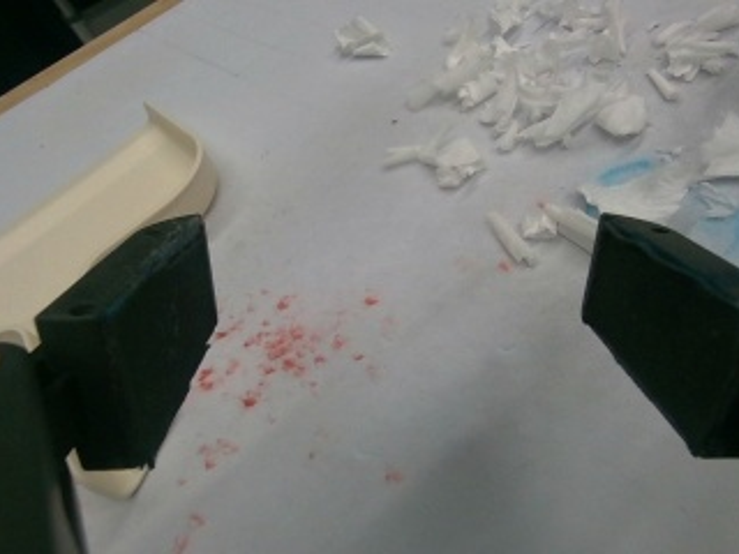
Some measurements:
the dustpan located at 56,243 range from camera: 0.237 m
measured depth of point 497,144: 0.199 m
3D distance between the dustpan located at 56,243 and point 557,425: 0.231 m
